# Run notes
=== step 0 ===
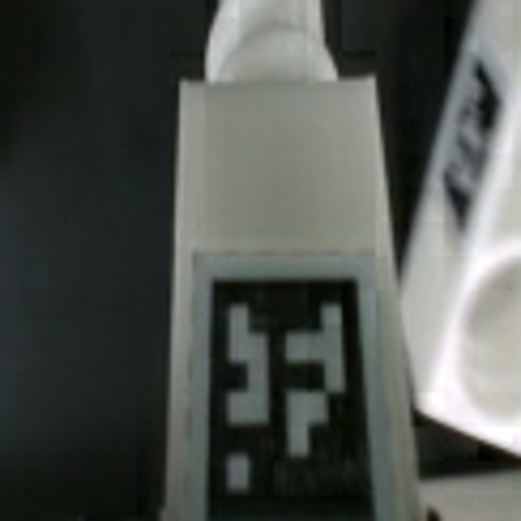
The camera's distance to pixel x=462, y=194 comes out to 160 millimetres.
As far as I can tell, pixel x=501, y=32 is 153 millimetres from the camera.
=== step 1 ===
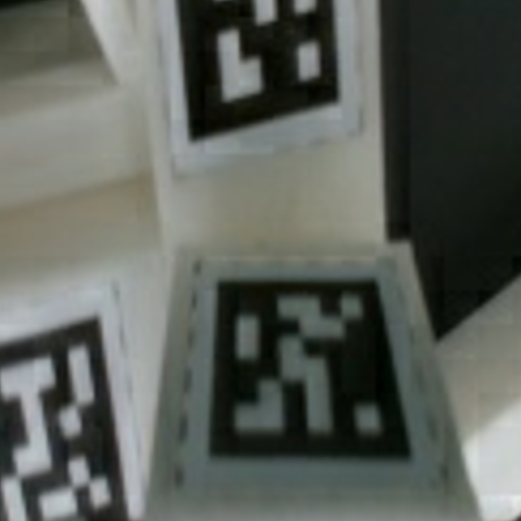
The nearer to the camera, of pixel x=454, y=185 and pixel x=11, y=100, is pixel x=11, y=100.
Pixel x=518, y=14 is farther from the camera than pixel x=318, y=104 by 77 millimetres.
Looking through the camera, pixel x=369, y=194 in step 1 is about 118 millimetres away.
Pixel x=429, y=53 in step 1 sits 192 millimetres from the camera.
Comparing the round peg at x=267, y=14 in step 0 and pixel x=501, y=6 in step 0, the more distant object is pixel x=501, y=6 in step 0.
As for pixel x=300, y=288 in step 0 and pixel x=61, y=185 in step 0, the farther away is pixel x=61, y=185 in step 0.
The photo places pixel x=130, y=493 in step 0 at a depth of 207 millimetres.
